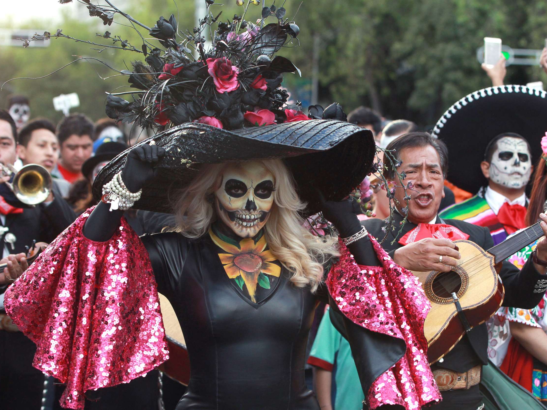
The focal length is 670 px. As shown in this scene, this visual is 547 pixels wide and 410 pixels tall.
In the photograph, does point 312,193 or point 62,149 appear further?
point 62,149

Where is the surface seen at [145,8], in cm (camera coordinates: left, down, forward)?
(774, -1196, 4081)

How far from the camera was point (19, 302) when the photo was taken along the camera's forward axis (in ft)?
8.37

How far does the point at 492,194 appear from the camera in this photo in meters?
4.76

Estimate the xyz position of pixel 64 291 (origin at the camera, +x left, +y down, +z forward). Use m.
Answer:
(0.79, 0.33, 2.54)

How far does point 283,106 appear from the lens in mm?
2943

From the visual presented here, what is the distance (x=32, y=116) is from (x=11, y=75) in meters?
3.42

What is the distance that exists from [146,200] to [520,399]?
2.22 meters

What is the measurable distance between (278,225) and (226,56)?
0.76 m

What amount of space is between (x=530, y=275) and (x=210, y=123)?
192 cm

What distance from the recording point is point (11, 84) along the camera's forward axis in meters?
40.5

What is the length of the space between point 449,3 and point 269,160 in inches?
957

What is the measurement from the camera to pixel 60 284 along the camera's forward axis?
2.55 m

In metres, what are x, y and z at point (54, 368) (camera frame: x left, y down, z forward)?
(0.81, 0.61, 2.51)

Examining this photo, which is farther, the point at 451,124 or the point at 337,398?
the point at 451,124

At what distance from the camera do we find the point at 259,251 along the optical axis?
2.90 meters

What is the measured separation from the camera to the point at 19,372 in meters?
4.33

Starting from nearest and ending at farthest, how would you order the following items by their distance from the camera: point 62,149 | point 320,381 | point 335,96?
point 320,381 < point 62,149 < point 335,96

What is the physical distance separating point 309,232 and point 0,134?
2.91 meters

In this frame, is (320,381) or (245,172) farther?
(320,381)

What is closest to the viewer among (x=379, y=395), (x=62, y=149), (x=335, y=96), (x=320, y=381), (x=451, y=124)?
(x=379, y=395)

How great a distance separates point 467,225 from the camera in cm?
385

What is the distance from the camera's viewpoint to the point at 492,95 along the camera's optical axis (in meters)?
4.49
